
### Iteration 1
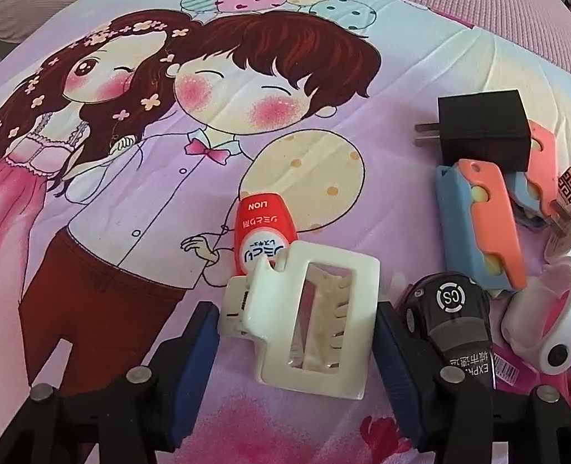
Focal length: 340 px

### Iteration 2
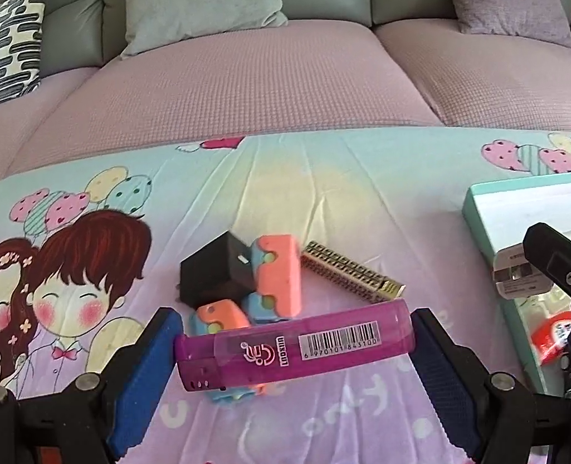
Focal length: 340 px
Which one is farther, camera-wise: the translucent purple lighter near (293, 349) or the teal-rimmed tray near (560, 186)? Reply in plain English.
The teal-rimmed tray is further away.

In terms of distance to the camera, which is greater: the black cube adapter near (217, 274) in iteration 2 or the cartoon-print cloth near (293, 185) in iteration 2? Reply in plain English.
It would be the cartoon-print cloth.

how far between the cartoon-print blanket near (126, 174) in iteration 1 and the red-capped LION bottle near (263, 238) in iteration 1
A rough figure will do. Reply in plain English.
Looks like 4 inches.

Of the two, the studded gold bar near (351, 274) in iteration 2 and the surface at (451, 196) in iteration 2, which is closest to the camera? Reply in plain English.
The studded gold bar near (351, 274) in iteration 2 is nearer.

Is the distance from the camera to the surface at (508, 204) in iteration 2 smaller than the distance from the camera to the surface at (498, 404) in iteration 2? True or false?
False.

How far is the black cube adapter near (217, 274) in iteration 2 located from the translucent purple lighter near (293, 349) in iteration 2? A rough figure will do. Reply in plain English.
Somewhere around 5 inches.

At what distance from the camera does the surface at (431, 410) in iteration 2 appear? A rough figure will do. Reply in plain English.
The camera is 7 inches from the surface at (431, 410) in iteration 2.

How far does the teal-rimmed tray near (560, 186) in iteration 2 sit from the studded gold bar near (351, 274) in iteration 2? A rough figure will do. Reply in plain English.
10 inches

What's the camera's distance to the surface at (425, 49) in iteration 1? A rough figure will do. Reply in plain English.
Maybe 9 inches.

